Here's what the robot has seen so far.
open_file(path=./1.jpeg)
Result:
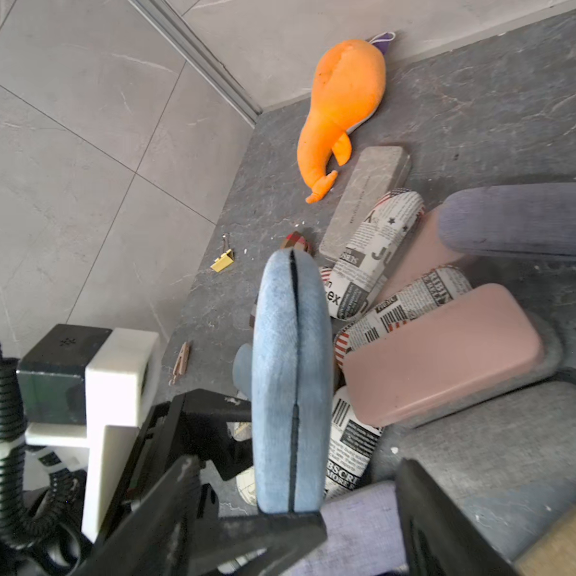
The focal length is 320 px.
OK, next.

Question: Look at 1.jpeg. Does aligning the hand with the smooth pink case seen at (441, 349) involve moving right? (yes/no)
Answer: Yes

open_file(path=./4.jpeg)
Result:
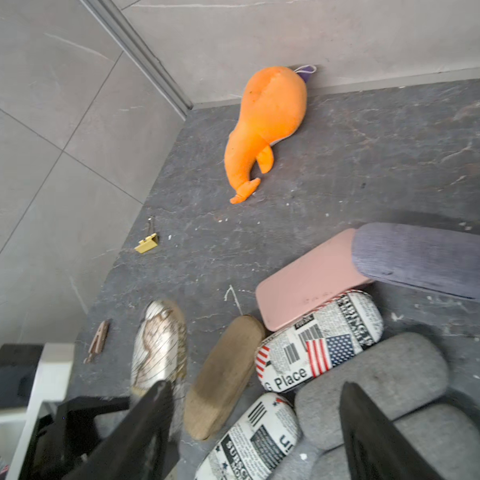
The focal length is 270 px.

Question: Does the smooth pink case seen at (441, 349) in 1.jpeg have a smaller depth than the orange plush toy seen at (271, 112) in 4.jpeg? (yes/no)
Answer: Yes

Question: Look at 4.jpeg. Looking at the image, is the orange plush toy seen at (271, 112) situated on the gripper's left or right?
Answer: right

